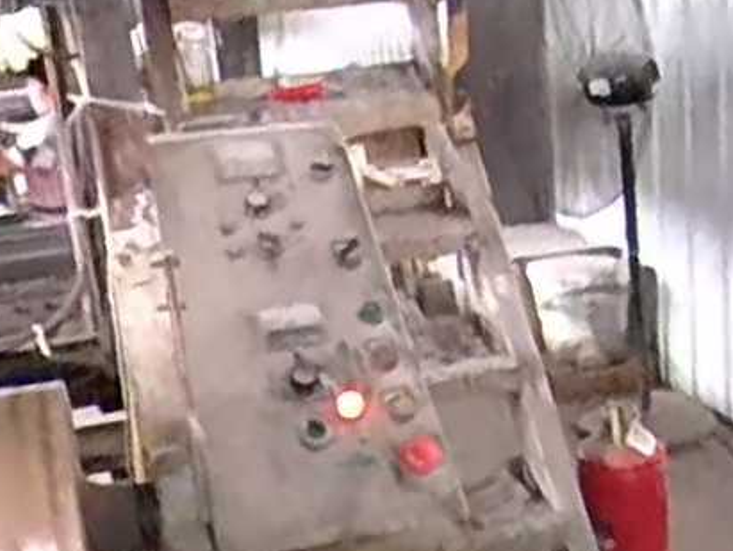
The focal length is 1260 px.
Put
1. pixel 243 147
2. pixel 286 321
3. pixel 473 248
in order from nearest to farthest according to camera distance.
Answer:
pixel 286 321, pixel 243 147, pixel 473 248

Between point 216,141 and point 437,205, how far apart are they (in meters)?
0.73

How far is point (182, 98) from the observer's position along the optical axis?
2302mm

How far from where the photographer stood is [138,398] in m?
1.18

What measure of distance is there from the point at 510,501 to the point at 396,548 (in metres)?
0.91

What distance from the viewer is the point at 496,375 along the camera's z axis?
198.5cm

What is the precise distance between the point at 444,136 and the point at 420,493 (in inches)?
46.91

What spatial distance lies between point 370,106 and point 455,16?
0.23 metres

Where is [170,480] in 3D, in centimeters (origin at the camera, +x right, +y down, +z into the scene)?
(-15.6, 16.4, 101.0)

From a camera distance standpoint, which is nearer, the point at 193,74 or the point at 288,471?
the point at 288,471

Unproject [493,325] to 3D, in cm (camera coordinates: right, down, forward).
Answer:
(21.7, 8.5, 214.2)

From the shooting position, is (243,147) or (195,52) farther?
(195,52)

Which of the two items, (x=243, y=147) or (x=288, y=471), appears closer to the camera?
(x=288, y=471)

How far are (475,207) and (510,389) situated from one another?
1.153ft

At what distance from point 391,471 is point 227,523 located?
0.19 m

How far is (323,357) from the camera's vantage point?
4.296 feet

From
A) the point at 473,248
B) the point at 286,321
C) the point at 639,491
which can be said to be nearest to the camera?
the point at 286,321

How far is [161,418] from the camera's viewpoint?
3.796ft

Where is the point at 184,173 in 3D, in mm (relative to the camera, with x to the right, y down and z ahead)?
(-204, -114, 1442)

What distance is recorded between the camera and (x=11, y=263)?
2.57 m

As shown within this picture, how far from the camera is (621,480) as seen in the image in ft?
6.14

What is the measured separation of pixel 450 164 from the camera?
225.5 centimetres

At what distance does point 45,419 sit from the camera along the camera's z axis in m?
0.96
